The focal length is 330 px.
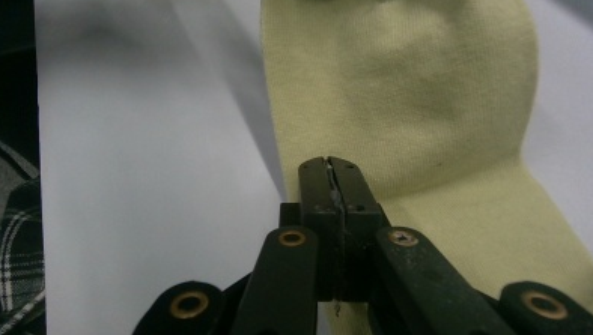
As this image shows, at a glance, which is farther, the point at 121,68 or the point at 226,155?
the point at 121,68

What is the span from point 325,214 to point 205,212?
6.2 centimetres

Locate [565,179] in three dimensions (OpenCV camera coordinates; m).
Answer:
(0.093, 0.004, 0.112)

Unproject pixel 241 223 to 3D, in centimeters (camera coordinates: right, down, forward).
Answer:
(-1.9, 2.0, 11.6)

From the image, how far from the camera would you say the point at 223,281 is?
0.351 feet

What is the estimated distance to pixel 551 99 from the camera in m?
0.128

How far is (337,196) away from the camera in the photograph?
79 mm

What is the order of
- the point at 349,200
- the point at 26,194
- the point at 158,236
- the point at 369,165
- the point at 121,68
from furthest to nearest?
1. the point at 26,194
2. the point at 121,68
3. the point at 158,236
4. the point at 369,165
5. the point at 349,200

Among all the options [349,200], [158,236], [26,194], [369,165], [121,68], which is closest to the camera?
[349,200]

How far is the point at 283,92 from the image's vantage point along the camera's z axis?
0.332ft

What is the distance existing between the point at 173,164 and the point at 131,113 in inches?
1.42

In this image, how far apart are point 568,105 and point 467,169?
0.223 feet

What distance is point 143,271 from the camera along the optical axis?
0.364 ft

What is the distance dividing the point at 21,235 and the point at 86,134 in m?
0.122

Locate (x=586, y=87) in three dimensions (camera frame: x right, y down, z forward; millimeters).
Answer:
(115, -32, 129)

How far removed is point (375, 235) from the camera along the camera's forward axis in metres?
0.068

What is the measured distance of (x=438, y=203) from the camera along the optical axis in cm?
9.4

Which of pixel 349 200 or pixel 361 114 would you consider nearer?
pixel 349 200

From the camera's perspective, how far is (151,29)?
6.68 inches

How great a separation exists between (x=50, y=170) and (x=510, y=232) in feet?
0.546

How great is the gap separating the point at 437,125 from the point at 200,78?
106 millimetres

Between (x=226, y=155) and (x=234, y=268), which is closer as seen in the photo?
(x=234, y=268)

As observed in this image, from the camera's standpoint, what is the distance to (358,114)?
0.098 meters
